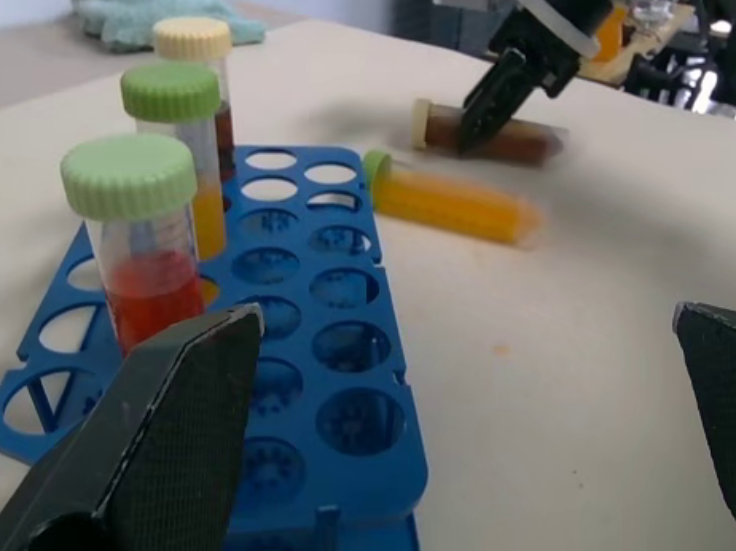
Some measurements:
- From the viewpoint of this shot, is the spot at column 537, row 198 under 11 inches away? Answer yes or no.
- No
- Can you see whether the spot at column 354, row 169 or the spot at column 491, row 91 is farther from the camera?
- The spot at column 491, row 91
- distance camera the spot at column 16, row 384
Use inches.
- Around 8.0 inches
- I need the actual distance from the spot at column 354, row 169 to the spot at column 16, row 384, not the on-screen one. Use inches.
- Around 7.6 inches
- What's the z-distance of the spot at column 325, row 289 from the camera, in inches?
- Around 10.1 inches
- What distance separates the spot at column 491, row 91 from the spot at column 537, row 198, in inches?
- Around 3.2 inches
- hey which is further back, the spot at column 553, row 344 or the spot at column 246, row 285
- The spot at column 553, row 344
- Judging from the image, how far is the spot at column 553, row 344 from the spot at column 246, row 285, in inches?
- Around 5.7 inches
